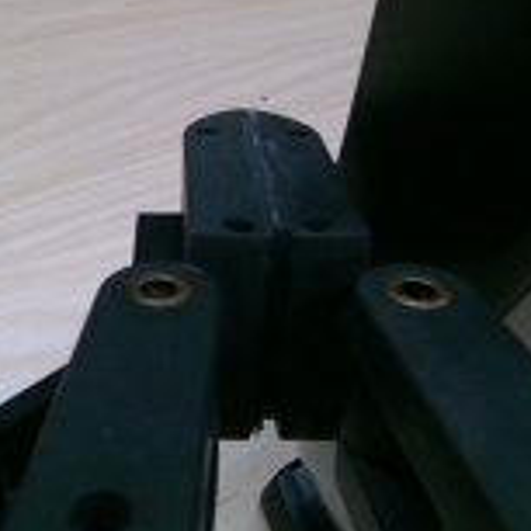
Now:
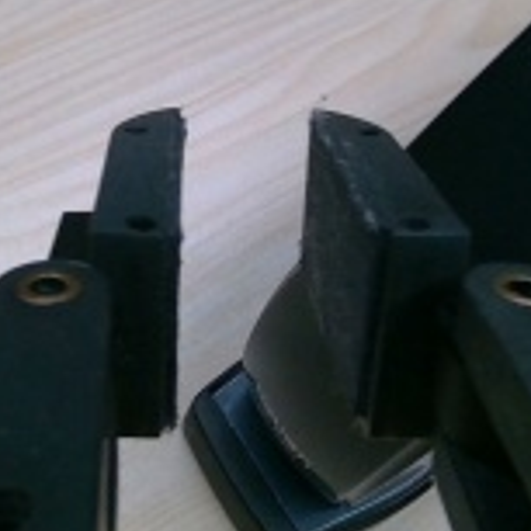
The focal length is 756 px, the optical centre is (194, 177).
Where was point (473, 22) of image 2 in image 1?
hidden
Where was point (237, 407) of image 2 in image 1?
[313, 484]
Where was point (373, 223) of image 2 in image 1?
on the gripper
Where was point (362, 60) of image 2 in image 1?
hidden
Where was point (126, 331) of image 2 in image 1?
on the gripper
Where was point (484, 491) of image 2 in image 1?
on the gripper
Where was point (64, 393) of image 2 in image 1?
on the gripper
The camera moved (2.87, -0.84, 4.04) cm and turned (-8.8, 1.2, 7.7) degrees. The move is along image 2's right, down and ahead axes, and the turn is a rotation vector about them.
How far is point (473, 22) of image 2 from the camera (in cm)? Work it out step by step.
In image 1: hidden, so can't triangulate
Depth ≈ 31.3 cm
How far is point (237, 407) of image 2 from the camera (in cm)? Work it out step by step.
In image 1: (313, 484)
Lens distortion: small
Corrected for the turn = (313, 484) rotated by (8.8, -1.2, -7.7) degrees = (322, 339)
Shift in x = 322 - 237 = 85 px
Pixels from centre = 322 - 194 = 128 px
Depth = (focal length × move right - pixels from centre × move ahead) / shift = (756 × 2.87 - 128 × 4.04) / 85 = (2169.72 - 517.12) / 85 = 1652.6 / 85 = 19.4 cm
